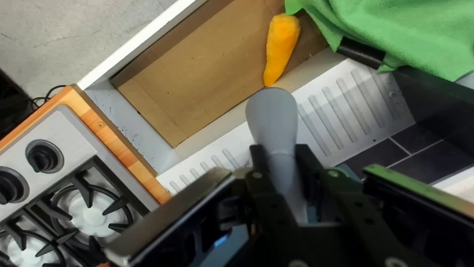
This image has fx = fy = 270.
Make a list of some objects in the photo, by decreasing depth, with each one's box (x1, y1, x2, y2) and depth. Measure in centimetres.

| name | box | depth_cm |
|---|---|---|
| orange plush carrot | [263, 13, 301, 86] | 35.9 |
| green cloth | [285, 0, 474, 81] | 29.2 |

